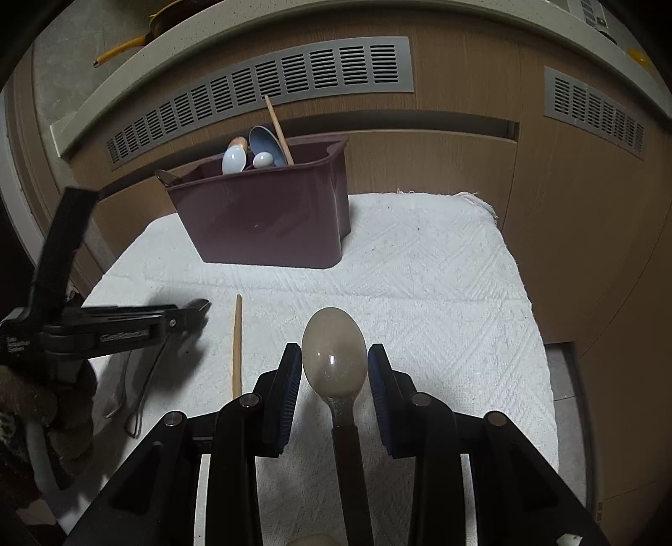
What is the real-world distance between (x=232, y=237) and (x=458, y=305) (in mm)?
222

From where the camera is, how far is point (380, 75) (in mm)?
237

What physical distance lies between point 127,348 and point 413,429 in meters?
0.15

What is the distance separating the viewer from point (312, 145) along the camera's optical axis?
233mm

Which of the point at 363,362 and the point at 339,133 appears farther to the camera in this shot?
the point at 339,133

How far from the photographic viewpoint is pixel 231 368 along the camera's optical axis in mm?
180

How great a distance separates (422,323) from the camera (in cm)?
18.7

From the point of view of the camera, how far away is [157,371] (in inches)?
7.15

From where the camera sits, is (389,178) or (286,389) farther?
(389,178)

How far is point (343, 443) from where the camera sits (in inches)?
3.92

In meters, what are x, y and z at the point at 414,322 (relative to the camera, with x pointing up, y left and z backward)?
(-0.028, -0.060, -0.188)

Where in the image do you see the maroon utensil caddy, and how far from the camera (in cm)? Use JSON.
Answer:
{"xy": [269, 214], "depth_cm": 21.6}

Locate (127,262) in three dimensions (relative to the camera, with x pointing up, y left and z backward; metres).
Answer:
(0.039, 0.352, -0.335)

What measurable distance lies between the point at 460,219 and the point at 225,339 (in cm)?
28.3

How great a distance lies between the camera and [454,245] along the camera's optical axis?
0.809 feet

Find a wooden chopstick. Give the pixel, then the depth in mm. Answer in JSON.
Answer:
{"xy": [237, 345], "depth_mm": 193}

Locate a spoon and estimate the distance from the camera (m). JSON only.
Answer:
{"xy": [332, 353], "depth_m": 0.126}

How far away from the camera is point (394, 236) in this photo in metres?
0.27

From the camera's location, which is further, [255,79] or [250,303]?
[255,79]

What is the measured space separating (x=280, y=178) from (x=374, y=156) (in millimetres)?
188
